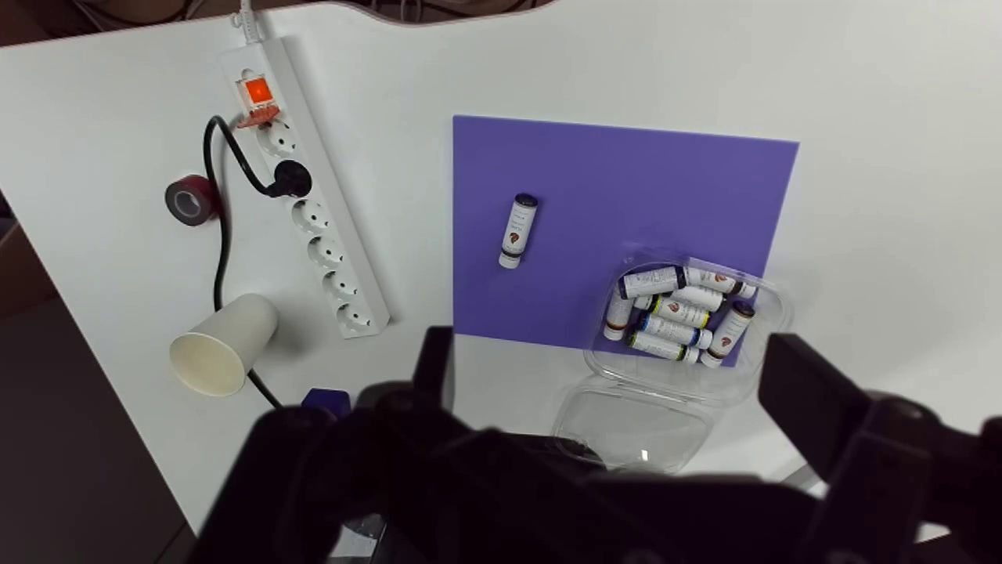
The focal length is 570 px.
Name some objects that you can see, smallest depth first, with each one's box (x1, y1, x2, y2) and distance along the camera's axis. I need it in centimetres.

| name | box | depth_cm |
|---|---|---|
| white power strip | [220, 39, 390, 338] | 53.7 |
| purple paper sheet | [453, 116, 798, 349] | 57.9 |
| red tape roll | [165, 175, 219, 226] | 63.1 |
| white paper cup | [169, 294, 278, 396] | 65.5 |
| clear plastic container | [553, 251, 793, 472] | 69.8 |

